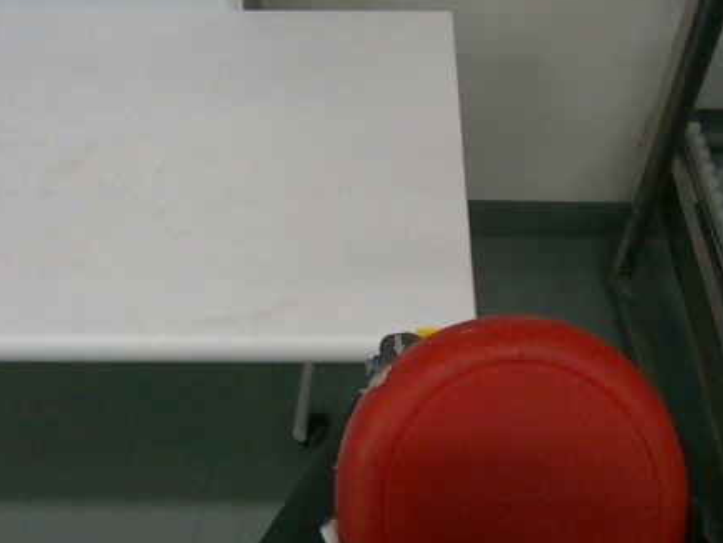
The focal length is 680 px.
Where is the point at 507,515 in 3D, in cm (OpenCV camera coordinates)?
(1.4, 2.3, 6.4)

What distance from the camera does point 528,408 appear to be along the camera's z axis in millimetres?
66

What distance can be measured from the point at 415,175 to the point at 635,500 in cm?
53.1

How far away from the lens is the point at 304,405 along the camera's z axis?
116.7 centimetres

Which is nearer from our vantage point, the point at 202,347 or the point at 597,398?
the point at 597,398

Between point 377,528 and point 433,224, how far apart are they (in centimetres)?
48.7

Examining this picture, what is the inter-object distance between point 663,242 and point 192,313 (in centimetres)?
105.2

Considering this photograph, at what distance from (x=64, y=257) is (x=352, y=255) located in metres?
0.220

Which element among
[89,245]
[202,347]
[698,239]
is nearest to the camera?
[202,347]

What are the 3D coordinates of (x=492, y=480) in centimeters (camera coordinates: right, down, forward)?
(1.3, 2.0, 6.4)

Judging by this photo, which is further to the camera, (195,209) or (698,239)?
(698,239)

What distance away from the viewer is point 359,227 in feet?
1.790

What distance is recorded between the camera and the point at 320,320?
19.07 inches

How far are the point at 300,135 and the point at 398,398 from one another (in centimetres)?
58.2

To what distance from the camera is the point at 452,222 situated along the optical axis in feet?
1.788

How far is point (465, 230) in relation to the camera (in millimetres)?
536

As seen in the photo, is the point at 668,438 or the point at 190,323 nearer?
the point at 668,438

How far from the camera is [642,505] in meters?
0.065

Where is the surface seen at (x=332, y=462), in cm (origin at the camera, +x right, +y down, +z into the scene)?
(-0.3, 2.2, 7.8)

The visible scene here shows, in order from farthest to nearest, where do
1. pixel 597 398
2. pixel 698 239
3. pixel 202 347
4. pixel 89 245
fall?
pixel 698 239 → pixel 89 245 → pixel 202 347 → pixel 597 398

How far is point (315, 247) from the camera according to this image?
53.3 centimetres

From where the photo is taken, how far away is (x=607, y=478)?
0.212 feet

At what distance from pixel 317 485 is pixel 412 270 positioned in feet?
1.440
